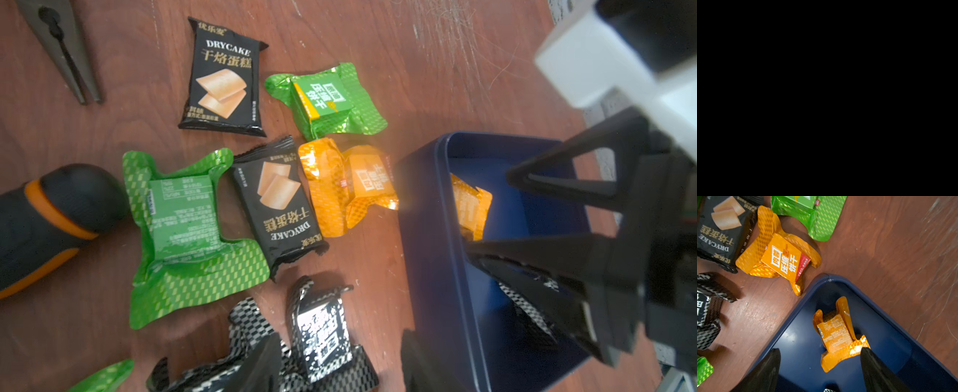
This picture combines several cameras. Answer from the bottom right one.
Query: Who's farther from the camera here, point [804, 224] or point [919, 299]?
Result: point [919, 299]
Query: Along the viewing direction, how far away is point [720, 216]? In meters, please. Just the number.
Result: 0.106
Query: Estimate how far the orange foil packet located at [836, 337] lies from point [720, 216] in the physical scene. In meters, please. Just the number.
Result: 0.174
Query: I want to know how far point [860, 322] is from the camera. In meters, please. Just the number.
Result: 0.159
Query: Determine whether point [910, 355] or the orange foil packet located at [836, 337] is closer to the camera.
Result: orange foil packet located at [836, 337]
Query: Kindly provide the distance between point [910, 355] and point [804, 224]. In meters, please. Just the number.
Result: 0.235
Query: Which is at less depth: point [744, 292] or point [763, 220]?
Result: point [763, 220]
